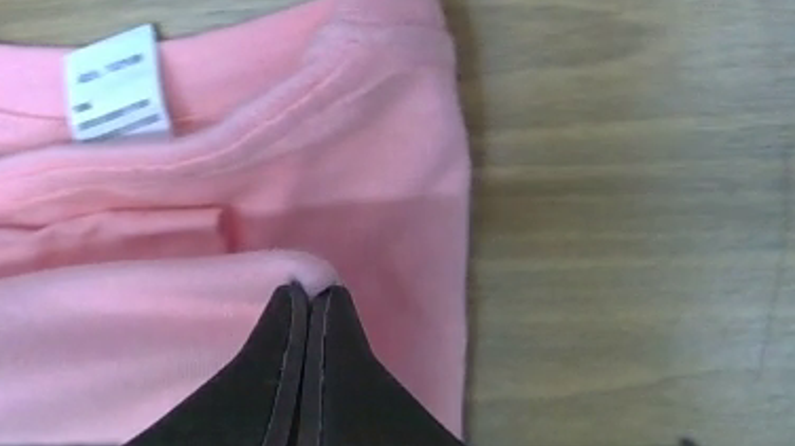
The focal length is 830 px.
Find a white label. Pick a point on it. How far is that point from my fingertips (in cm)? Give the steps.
Where the fingertips would meet: at (314, 306), depth ≈ 14.9 cm
White label: at (115, 96), depth ≈ 19.3 cm
Ahead = object depth - fingertip depth = 19.3 - 14.9 = 4.4 cm
Right of the fingertips ≈ -4.8 cm
Down from the fingertips ≈ -4.3 cm
Distance = sqrt(ahead^2 + right^2 + down^2) = sqrt(4.4^2 + (-4.8)^2 + (-4.3)^2) = 7.8 cm
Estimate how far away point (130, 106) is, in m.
0.192
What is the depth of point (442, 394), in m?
0.189
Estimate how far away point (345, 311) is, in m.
0.129
